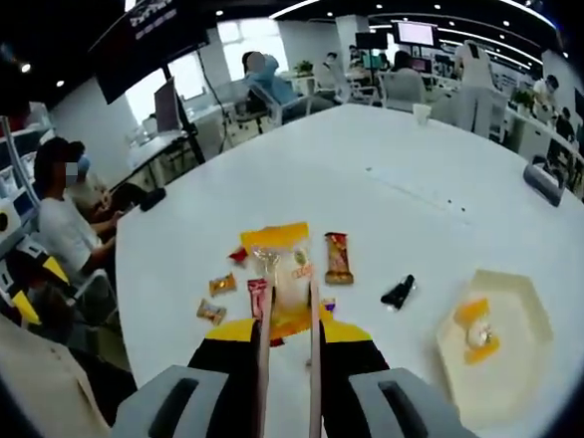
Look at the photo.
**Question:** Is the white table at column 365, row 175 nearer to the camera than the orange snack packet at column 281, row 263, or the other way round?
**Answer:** The orange snack packet.

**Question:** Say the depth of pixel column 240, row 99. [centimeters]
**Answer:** ~241.0 centimeters.

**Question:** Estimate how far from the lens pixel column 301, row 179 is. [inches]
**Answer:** ~18.4 inches.

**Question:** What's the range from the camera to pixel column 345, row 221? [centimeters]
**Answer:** ~34.5 centimeters.

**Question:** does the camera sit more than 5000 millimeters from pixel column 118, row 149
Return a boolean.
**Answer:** False

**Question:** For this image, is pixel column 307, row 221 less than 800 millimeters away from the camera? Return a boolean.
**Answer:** True

